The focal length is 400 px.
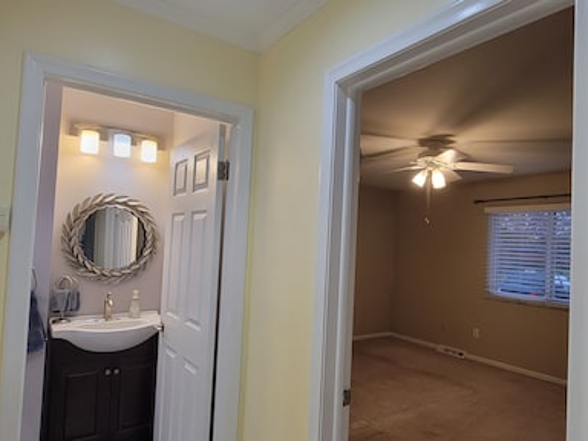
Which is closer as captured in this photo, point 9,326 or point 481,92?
point 9,326

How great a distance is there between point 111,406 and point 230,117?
2.04 metres

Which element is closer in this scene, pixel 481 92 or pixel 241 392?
pixel 241 392

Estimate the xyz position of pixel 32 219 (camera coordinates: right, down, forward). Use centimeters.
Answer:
(-94, 0, 152)

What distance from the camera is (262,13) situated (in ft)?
5.70

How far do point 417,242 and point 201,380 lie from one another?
508 cm

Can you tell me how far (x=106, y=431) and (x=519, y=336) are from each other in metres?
4.62

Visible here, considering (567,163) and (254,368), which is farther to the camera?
(567,163)

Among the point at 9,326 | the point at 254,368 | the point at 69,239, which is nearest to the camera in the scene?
the point at 9,326

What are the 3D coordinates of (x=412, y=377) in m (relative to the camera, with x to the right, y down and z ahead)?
(1.37, 1.80, 4.56)

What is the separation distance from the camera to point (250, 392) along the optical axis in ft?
6.09

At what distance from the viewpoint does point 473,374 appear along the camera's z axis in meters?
4.73

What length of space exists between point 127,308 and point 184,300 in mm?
1205

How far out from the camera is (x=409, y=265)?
21.5ft

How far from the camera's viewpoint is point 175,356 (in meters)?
2.34

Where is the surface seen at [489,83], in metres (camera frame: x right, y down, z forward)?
(1.10, -0.77, 2.21)

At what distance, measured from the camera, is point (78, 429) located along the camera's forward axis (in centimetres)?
256

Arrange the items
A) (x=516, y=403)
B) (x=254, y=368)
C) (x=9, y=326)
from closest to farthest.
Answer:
(x=9, y=326)
(x=254, y=368)
(x=516, y=403)

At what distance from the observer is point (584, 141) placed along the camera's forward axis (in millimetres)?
743

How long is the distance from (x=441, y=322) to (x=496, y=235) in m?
1.56

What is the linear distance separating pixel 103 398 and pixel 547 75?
3.24 meters

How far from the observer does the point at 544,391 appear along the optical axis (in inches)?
166

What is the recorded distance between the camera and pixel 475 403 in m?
3.82
